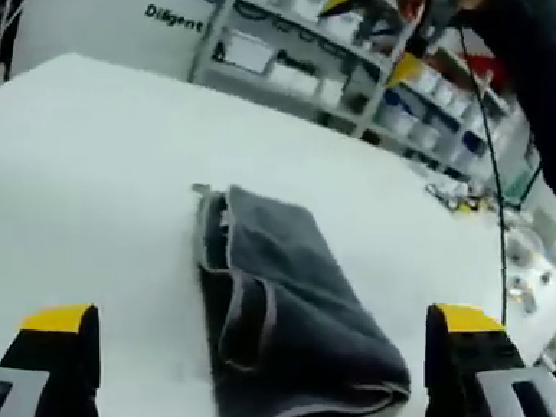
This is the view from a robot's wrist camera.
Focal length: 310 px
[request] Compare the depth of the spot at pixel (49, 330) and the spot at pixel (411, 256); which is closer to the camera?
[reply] spot at pixel (49, 330)
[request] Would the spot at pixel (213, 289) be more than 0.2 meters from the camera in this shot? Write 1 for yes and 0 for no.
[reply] 1
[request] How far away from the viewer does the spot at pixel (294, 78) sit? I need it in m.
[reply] 2.490
